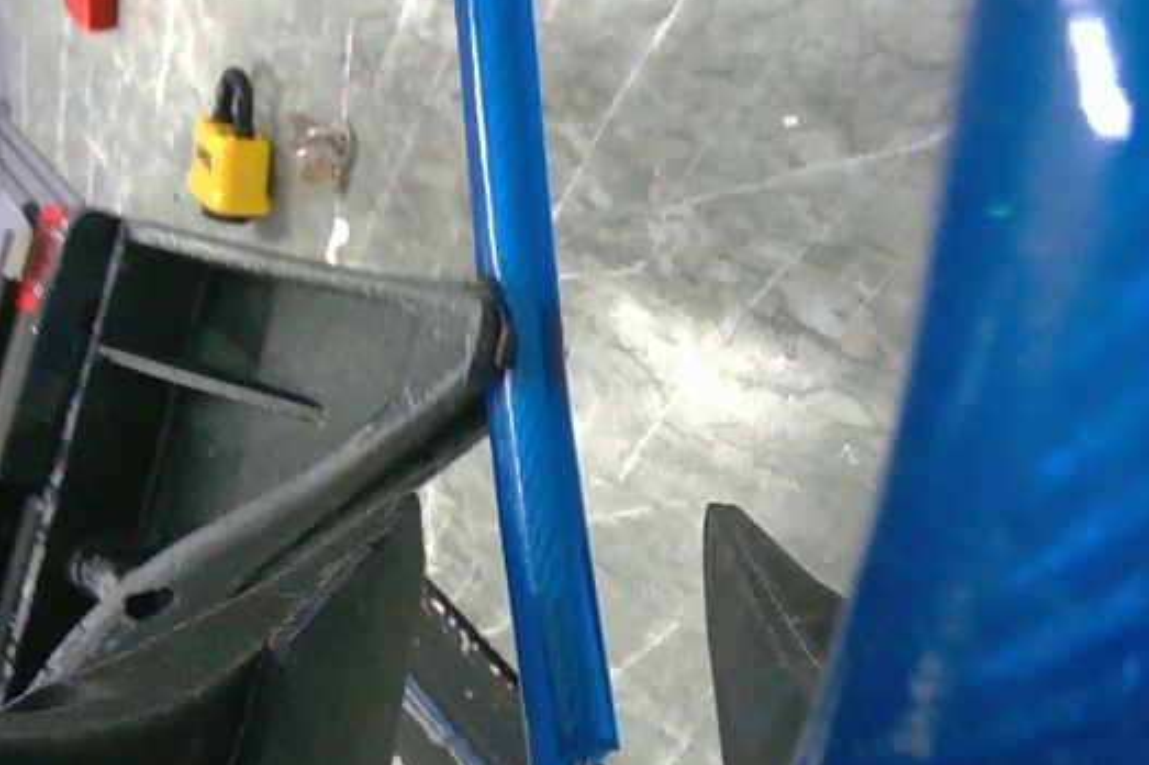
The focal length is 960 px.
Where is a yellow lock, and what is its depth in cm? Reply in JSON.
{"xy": [231, 157], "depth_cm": 43.5}
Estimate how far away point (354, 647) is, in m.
0.104
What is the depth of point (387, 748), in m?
0.122
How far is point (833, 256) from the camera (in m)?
0.245
